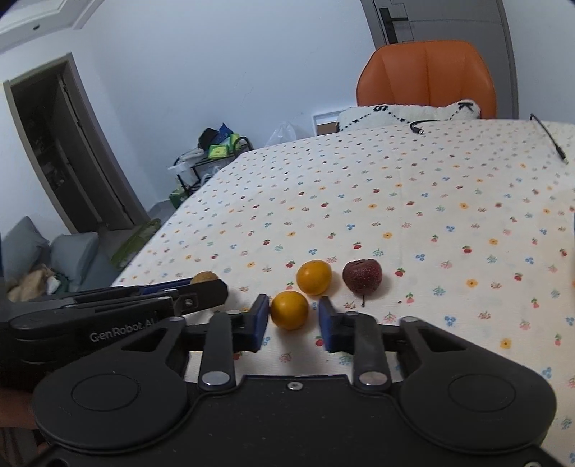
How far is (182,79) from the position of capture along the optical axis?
1.629 m

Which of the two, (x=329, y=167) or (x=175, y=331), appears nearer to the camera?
(x=175, y=331)

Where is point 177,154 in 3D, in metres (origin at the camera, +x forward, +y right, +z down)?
(2.092, -1.020, -0.714)

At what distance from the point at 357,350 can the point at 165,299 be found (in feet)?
0.306

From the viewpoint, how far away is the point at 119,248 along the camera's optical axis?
2.303 metres

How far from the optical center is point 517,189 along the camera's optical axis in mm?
197

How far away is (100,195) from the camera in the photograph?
2402 millimetres

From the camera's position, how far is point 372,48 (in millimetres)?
1221

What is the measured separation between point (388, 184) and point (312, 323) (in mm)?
177

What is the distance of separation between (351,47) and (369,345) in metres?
1.664

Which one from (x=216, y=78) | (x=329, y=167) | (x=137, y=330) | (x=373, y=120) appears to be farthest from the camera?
(x=216, y=78)

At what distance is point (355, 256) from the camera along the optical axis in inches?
7.99

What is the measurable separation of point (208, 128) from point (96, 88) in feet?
4.700

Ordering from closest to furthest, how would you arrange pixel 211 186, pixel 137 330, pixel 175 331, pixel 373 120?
pixel 175 331, pixel 137 330, pixel 211 186, pixel 373 120

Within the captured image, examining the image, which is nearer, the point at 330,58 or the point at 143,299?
the point at 143,299

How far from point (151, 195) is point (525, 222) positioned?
9.624 ft

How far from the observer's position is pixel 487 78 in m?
0.507

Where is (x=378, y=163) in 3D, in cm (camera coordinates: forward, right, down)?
(32.0, 10.4, -9.3)

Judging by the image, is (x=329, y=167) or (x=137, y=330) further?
(x=329, y=167)

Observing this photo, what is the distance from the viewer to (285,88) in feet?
5.009

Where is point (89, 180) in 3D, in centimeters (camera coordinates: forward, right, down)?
(230.1, -230.6, -63.3)

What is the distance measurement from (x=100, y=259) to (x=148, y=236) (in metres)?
0.968

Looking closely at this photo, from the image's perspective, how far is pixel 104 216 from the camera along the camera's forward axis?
103.77 inches
